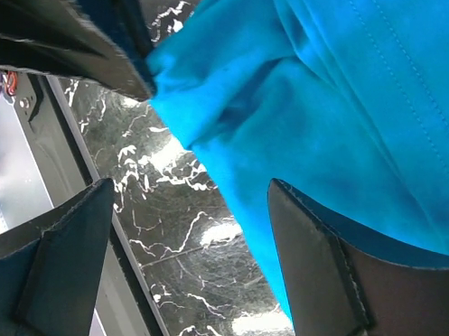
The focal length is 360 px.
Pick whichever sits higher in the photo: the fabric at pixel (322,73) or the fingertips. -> the fabric at pixel (322,73)
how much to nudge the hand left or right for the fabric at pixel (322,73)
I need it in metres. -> right: 0.053 metres
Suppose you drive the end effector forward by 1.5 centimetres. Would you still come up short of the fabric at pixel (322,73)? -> yes
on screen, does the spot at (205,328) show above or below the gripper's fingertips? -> below
